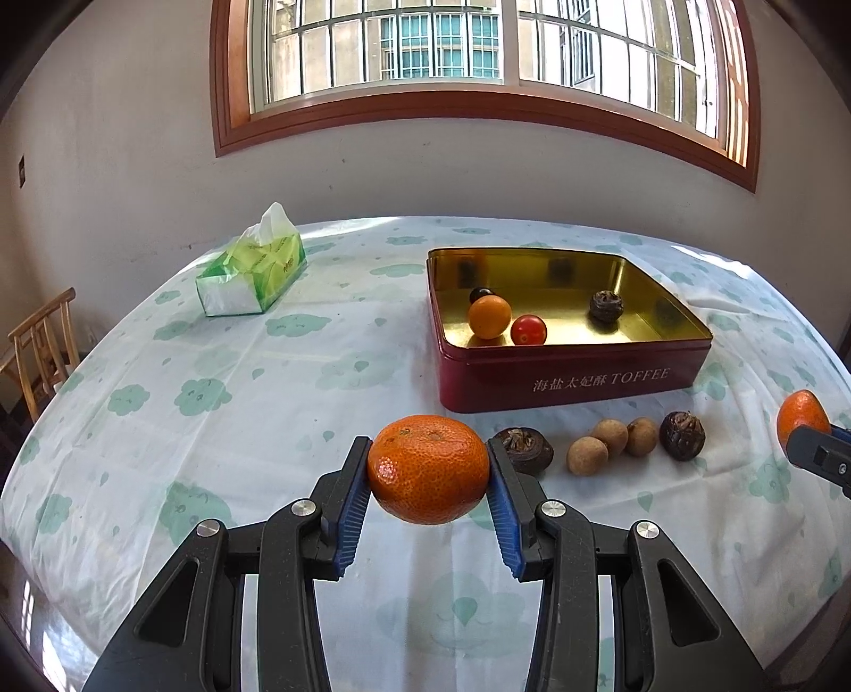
> When painting this scene from back to front, would the green tissue pack be painted before the mandarin at pixel [428, 469]? Answer in JSON.
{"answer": "yes"}
> Tap the green tissue pack on its left side, camera view. Does the green tissue pack end up closer or farther, relative to the dark wrinkled fruit at pixel [605, 306]? Answer in JSON.
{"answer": "closer"}
> If the lens is focused on the mandarin at pixel [428, 469], should I tell the photographer to turn the focus nearer or farther to sharpen the green tissue pack? Answer in JSON.
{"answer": "farther"}
> Knock the dark wrinkled fruit at pixel [605, 306] into the green tissue pack: which way does the green tissue pack go on camera, left or right? Answer in JSON.
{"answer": "left"}
